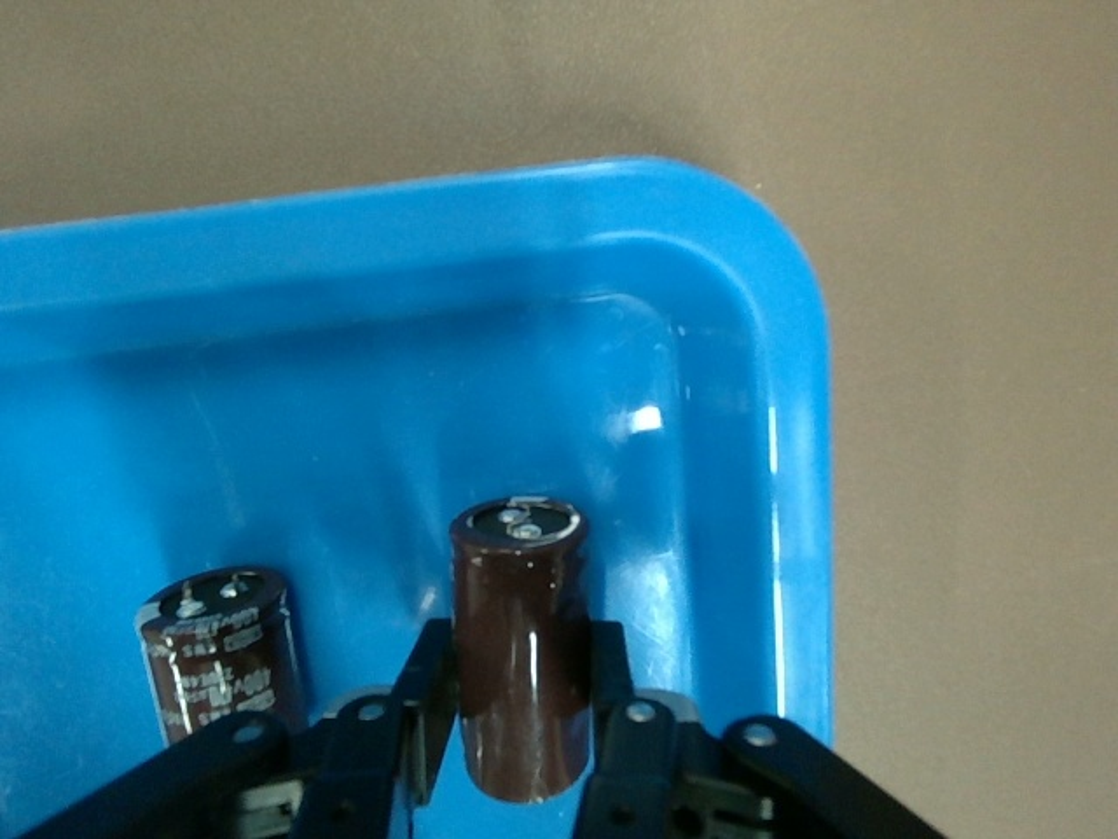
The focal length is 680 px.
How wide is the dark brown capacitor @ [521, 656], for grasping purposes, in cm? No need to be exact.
Looks like 3 cm.
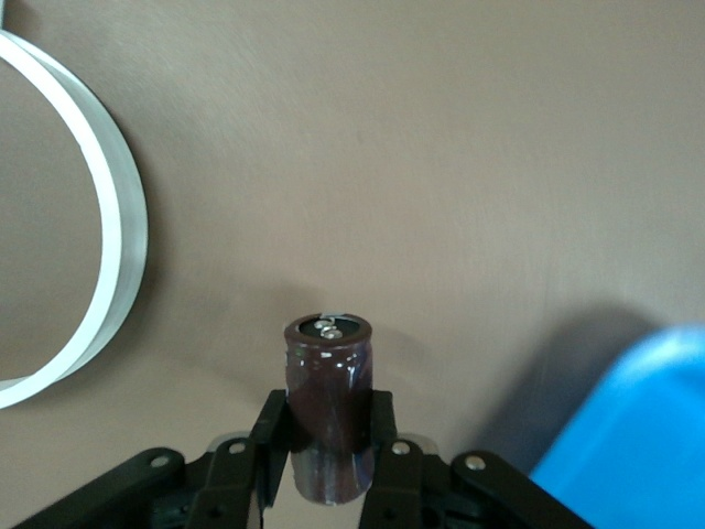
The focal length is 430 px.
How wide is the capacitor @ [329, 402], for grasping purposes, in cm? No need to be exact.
Looks like 3 cm.
